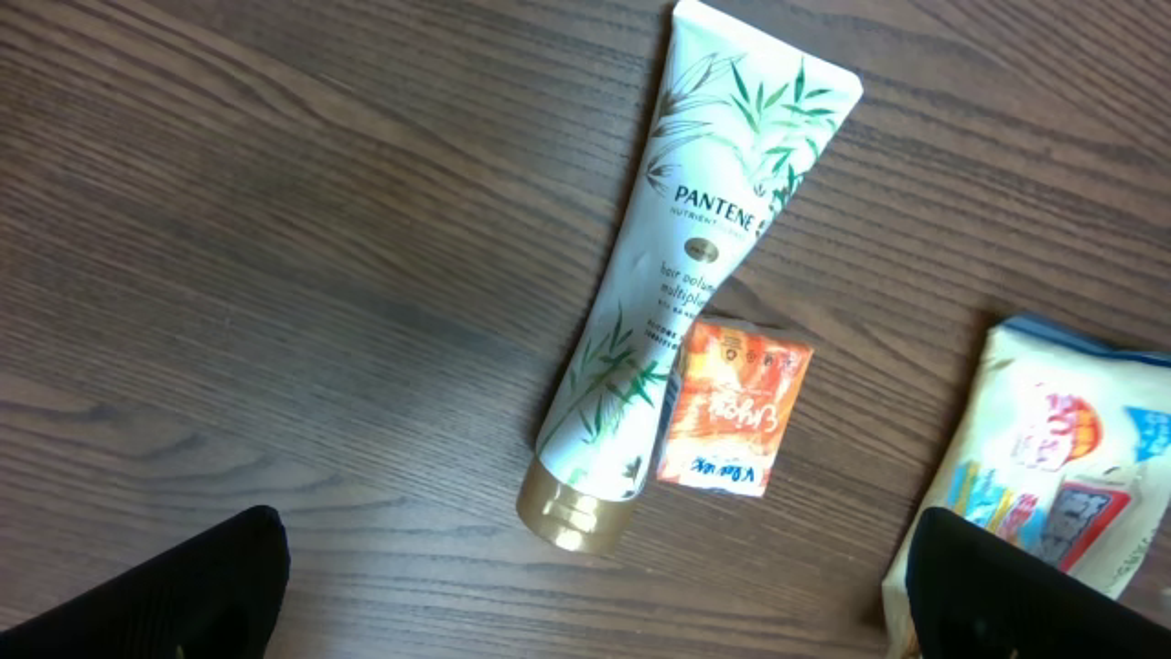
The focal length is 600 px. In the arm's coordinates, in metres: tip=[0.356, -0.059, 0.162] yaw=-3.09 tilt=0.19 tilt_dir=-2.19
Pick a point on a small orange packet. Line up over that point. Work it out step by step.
Small orange packet: pixel (741, 367)
Where the gripper would land: (538, 290)
Error right in the picture ≈ 0.083 m
Error up in the picture ≈ -0.027 m
Picture right, in the arm's axes = (cos(yaw), sin(yaw)) = (cos(-3.09), sin(-3.09)) = (-0.999, -0.052)
Picture up, in the arm's axes = (-sin(yaw), cos(yaw)) = (0.052, -0.999)
Move = error right × picture right + error up × picture up = 0.083 × (-0.999, -0.052) + (-0.027) × (0.052, -0.999) = (-0.084, 0.023) m
Target = tip + move = (0.356, -0.059) + (-0.084, 0.023) = (0.272, -0.036) m
Distance to move = √((-0.084)² + 0.023²) = 0.087 m
Already lined up (within 0.02 m)? 0.087 ≥ 0.02, so no
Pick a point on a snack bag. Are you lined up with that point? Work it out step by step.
Snack bag: pixel (1054, 469)
Where the gripper would land: (538, 290)
Error right in the picture ≈ 0.259 m
Error up in the picture ≈ -0.093 m
Picture right, in the arm's axes = (cos(yaw), sin(yaw)) = (cos(-3.09), sin(-3.09)) = (-0.999, -0.052)
Picture up, in the arm's axes = (-sin(yaw), cos(yaw)) = (0.052, -0.999)
Move = error right × picture right + error up × picture up = 0.259 × (-0.999, -0.052) + (-0.093) × (0.052, -0.999) = (-0.264, 0.079) m
Target = tip + move = (0.356, -0.059) + (-0.264, 0.079) = (0.092, 0.020) m
Distance to move = √((-0.264)² + 0.079²) = 0.276 m
Lined up (within 0.02 m)? 0.276 ≥ 0.02, so no
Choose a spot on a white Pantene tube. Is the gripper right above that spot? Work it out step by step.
White Pantene tube: pixel (754, 107)
Where the gripper would land: (538, 290)
Error right in the picture ≈ 0.077 m
Error up in the picture ≈ 0.074 m
Picture right, in the arm's axes = (cos(yaw), sin(yaw)) = (cos(-3.09), sin(-3.09)) = (-0.999, -0.052)
Picture up, in the arm's axes = (-sin(yaw), cos(yaw)) = (0.052, -0.999)
Move = error right × picture right + error up × picture up = 0.077 × (-0.999, -0.052) + 0.074 × (0.052, -0.999) = (-0.073, -0.078) m
Target = tip + move = (0.356, -0.059) + (-0.073, -0.078) = (0.283, -0.137) m
Distance to move = √((-0.073)² + (-0.078)²) = 0.107 m
Lined up (within 0.02 m)? 0.107 ≥ 0.02, so no
